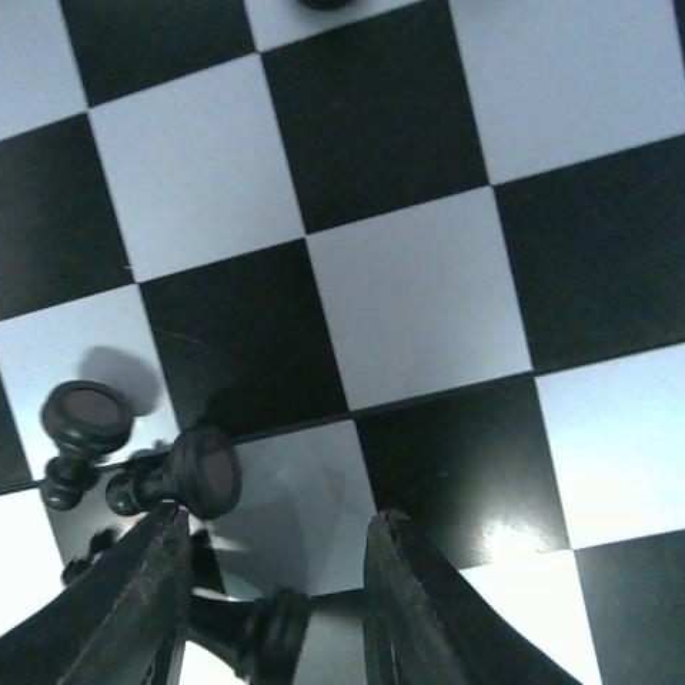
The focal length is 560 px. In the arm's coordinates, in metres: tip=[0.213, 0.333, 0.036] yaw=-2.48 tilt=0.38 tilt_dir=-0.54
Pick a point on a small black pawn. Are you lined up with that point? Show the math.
Small black pawn: at (199, 474)
Where the gripper would land: (290, 512)
Error right in the picture ≈ -0.012 m
Error up in the picture ≈ 0.012 m
Picture right, in the arm's axes = (cos(yaw), sin(yaw)) = (cos(-2.48), sin(-2.48)) = (-0.789, -0.614)
Picture up, in the arm's axes = (-sin(yaw), cos(yaw)) = (0.614, -0.789)
Move = error right × picture right + error up × picture up = -0.012 × (-0.789, -0.614) + 0.012 × (0.614, -0.789) = (0.017, -0.002) m
Target = tip + move = (0.213, 0.333) + (0.017, -0.002) = (0.230, 0.331) m
Distance to move = √(0.017² + (-0.002)²) = 0.017 m
Lined up (within 0.02 m)? 0.017 < 0.02, so yes
